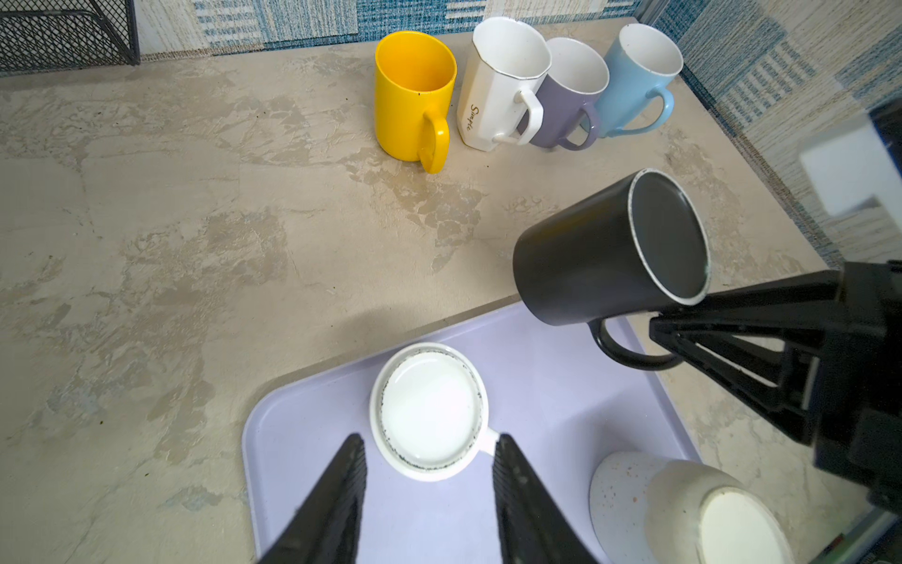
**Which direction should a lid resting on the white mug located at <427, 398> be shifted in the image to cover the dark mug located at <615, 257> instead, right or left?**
right

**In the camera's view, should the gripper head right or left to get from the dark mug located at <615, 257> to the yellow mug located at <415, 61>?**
left

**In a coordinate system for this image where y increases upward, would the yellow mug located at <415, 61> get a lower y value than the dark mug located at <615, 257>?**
no

